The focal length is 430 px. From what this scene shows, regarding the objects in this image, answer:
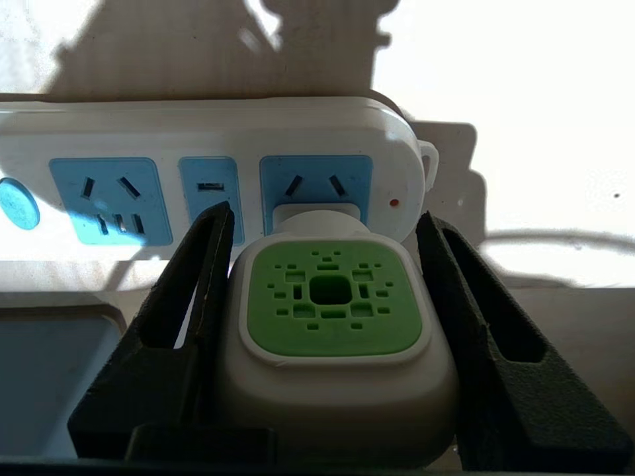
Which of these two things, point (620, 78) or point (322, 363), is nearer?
point (322, 363)

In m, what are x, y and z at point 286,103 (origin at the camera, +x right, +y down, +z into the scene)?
(-0.012, -0.050, 0.156)

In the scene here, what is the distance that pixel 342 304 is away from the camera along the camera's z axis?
0.307ft

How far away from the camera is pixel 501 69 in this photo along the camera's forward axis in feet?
0.552

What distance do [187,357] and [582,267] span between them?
222mm

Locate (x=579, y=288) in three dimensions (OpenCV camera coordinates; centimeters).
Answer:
(13.9, 2.7, 23.6)

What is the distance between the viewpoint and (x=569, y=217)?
0.688ft

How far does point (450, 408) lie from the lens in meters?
0.078

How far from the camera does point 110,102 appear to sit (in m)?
0.166

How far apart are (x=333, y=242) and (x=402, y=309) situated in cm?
2.3

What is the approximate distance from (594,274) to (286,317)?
0.210 meters

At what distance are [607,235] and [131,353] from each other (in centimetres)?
22.6

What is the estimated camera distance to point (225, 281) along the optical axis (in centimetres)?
9.7

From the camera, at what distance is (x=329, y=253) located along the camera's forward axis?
0.097m

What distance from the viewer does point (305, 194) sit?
154 millimetres

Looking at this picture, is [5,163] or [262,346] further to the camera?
[5,163]

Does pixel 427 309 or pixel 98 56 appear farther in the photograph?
pixel 98 56

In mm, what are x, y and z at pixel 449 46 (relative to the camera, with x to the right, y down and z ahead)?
(49, -71, 161)

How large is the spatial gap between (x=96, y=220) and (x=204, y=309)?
10.2cm

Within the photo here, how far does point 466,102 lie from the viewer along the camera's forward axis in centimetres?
17.6

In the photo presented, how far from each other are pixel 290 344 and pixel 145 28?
13.6 cm
